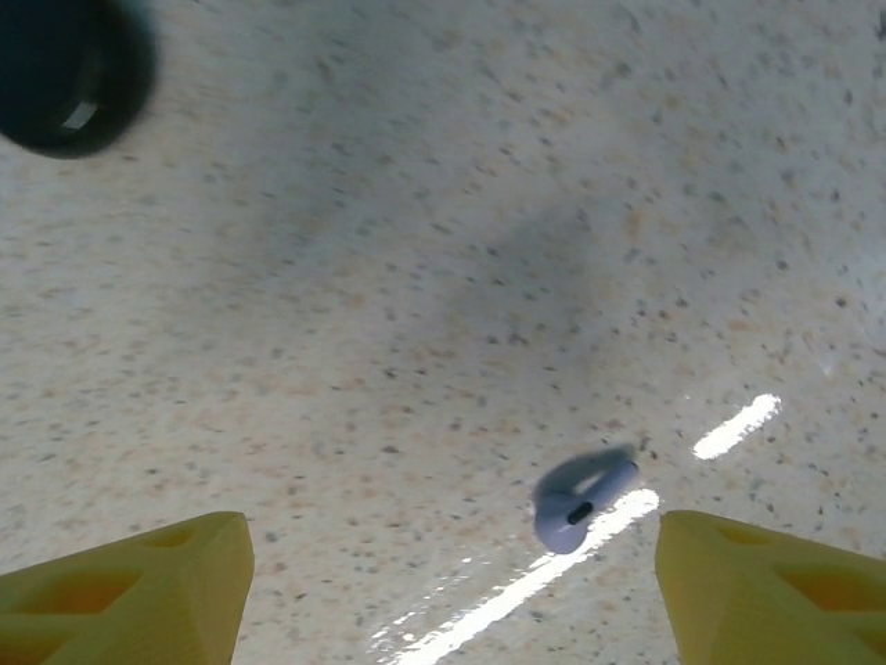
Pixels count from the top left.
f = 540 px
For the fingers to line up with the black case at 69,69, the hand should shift 3.8 in to the left.
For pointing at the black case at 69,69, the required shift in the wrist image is up.
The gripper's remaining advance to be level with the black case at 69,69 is 3.2 in.
